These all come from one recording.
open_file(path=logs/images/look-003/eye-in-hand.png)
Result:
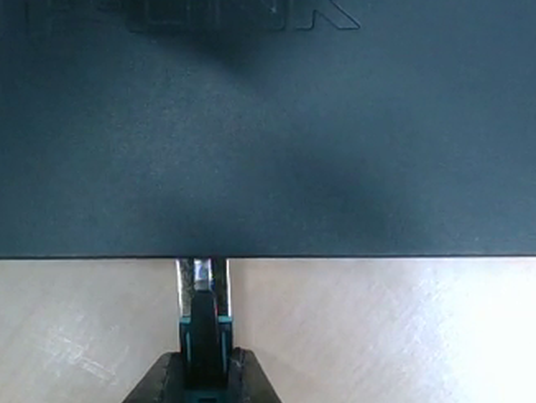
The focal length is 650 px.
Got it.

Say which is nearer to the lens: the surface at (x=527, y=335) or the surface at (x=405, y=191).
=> the surface at (x=405, y=191)
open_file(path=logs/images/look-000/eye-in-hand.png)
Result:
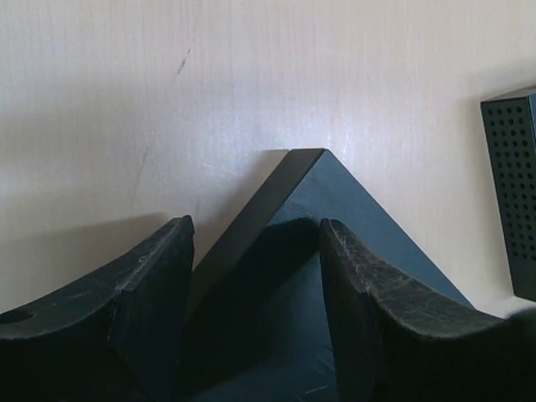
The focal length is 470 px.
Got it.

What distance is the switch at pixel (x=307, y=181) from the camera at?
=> 15.3 centimeters
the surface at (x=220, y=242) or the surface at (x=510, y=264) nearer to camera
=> the surface at (x=220, y=242)
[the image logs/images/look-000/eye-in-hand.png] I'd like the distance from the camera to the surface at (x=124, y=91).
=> 14.8 centimeters
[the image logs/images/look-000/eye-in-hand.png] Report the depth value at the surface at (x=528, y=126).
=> 19.7 centimeters
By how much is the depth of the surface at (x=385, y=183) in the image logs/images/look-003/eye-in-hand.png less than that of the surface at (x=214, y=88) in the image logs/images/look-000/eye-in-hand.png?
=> 3.2 centimeters
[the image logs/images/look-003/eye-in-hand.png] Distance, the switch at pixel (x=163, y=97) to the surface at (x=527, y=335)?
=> 9.8 centimeters
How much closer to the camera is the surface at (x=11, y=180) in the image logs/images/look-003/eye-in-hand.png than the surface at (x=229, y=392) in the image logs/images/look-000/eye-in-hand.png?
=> 2.5 centimeters
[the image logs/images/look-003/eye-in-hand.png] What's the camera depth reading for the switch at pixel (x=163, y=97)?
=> 12.5 centimeters
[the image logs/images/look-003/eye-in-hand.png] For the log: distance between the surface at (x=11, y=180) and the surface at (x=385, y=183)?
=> 7.2 centimeters
